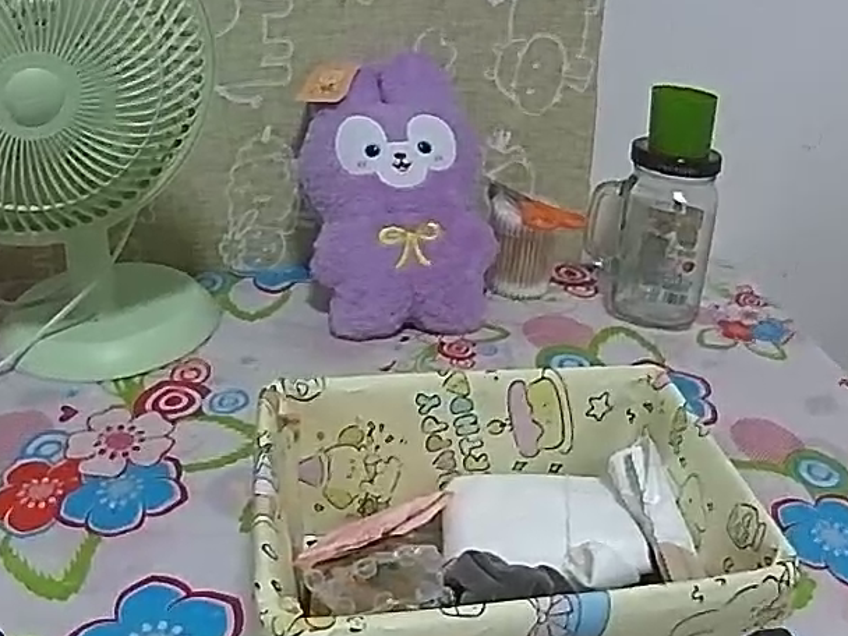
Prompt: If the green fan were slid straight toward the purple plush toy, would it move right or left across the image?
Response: right

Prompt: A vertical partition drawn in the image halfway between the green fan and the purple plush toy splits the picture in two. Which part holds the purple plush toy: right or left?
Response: right

